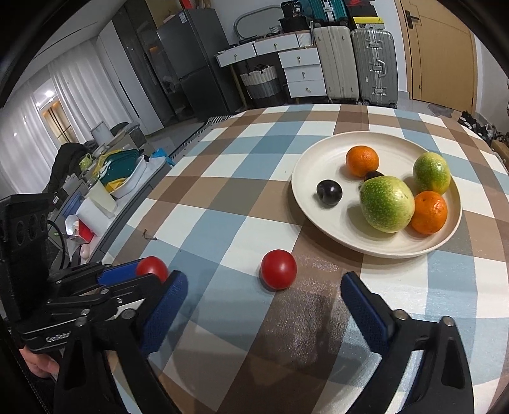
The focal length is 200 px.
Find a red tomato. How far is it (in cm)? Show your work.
Position in the image: (278, 267)
Edges: (278, 249), (278, 289)
Size in pixels = 289 - 249 = 40 px
True size: about 3.1 cm
Distance = focal length * true size / size in pixels = 200 * 3.1 / 40 = 15.5 cm
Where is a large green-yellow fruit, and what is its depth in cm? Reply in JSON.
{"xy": [387, 204], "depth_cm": 12.9}
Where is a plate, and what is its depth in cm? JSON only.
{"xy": [343, 222], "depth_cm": 17.9}
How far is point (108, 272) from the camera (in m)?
0.14
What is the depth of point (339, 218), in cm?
18.3
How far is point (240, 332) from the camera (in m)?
0.14
